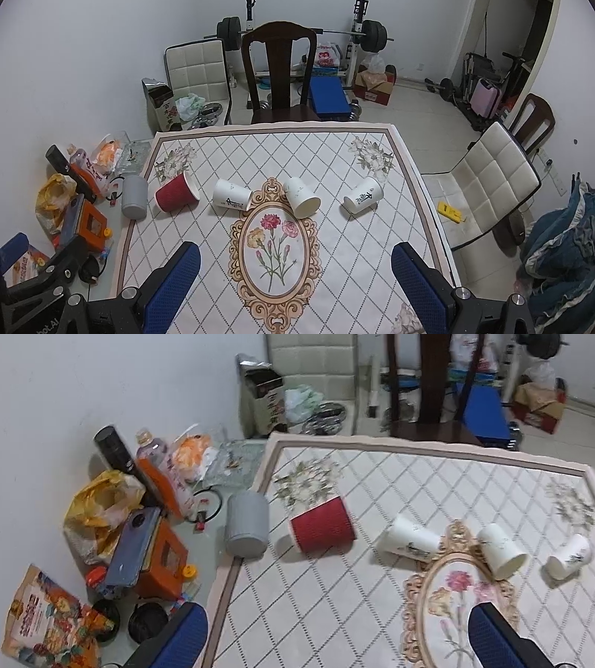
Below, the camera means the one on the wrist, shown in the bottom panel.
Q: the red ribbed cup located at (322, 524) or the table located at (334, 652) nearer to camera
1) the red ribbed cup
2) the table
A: 2
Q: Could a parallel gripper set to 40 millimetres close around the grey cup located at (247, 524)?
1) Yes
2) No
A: 2
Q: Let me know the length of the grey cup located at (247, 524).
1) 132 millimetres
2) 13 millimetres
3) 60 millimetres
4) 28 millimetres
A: 1
